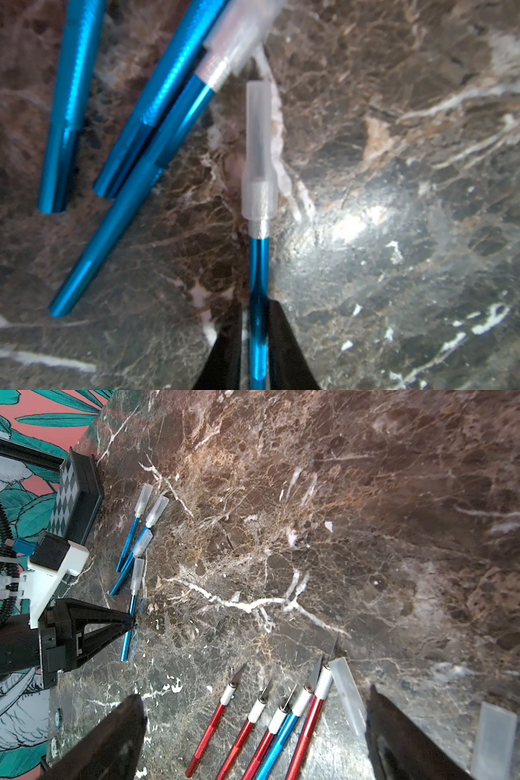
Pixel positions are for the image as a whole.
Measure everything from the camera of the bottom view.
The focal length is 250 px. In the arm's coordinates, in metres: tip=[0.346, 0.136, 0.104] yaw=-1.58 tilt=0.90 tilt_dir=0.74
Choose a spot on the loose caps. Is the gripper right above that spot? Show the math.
Loose caps: pixel (348, 693)
Going straight down, the gripper lands at: (339, 666)
Gap right in the picture ≈ 0.004 m
Gap up in the picture ≈ -0.015 m
Picture right, in the arm's axes = (cos(yaw), sin(yaw)) = (cos(-1.58), sin(-1.58)) = (-0.009, -1.000)
Picture up, in the arm's axes = (-sin(yaw), cos(yaw)) = (1.000, -0.009)
Move = gap right × picture right + gap up × picture up = 0.004 × (-0.009, -1.000) + (-0.015) × (1.000, -0.009) = (-0.015, -0.004) m
Goal = tip + move = (0.346, 0.136) + (-0.015, -0.004) = (0.331, 0.132) m
Distance to move = √((-0.015)² + (-0.004)²) = 0.016 m
Lined up (within 0.02 m)? 0.016 < 0.02, so yes
